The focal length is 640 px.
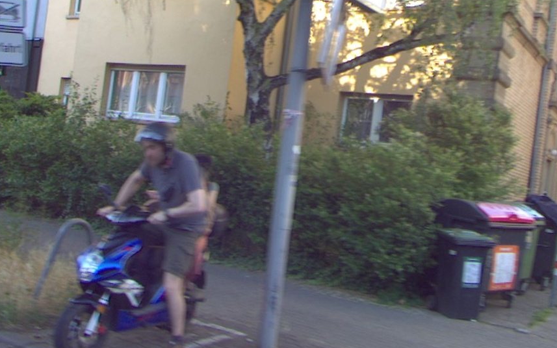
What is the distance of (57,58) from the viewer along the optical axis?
19752 mm

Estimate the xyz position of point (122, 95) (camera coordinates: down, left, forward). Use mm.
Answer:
(-1877, 3848, 15954)

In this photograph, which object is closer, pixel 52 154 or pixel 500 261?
pixel 500 261

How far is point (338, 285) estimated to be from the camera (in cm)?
916

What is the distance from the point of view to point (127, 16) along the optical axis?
15.4 m

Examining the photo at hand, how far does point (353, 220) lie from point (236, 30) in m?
6.63

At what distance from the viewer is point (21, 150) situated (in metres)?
12.5

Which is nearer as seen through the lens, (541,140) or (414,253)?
(414,253)

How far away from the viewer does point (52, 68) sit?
19.9 metres

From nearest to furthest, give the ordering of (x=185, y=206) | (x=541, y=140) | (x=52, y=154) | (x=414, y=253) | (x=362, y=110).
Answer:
(x=185, y=206), (x=414, y=253), (x=52, y=154), (x=362, y=110), (x=541, y=140)

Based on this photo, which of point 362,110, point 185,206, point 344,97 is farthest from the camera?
point 344,97

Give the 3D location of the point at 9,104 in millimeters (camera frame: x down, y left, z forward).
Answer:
(-1715, 6924, 16665)

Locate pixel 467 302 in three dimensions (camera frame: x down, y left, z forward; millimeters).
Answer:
(1552, -2372, 7979)

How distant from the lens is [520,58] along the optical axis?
14.2 meters

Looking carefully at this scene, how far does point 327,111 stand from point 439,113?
3.65 metres

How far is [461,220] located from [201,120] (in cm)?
695

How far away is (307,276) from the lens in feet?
31.3

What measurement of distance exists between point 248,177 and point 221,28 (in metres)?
5.25

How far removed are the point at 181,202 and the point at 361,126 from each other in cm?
1002

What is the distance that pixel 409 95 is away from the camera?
44.4ft

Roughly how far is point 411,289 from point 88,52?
10.7 metres

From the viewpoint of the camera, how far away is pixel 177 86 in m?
15.1

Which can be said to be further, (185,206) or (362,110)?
(362,110)
